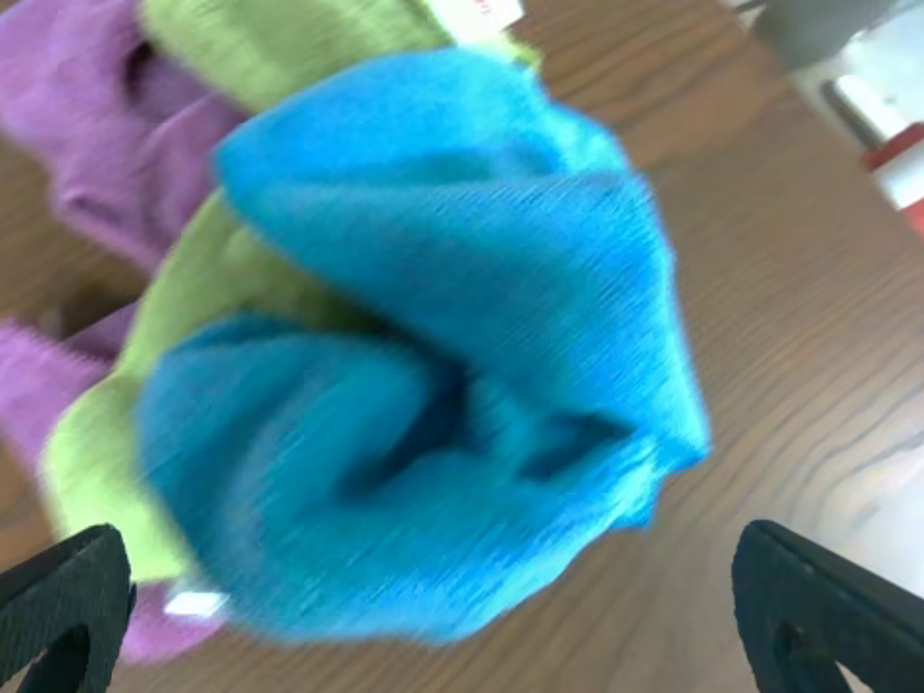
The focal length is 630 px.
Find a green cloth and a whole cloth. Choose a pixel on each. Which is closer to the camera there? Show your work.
Green cloth: pixel (266, 47), depth ≈ 20.2 cm
Whole cloth: pixel (391, 470), depth ≈ 16.2 cm
Depths: 16.2 < 20.2
Answer: whole cloth
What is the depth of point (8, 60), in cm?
22.8
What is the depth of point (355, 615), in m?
0.137
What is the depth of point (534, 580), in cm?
15.2
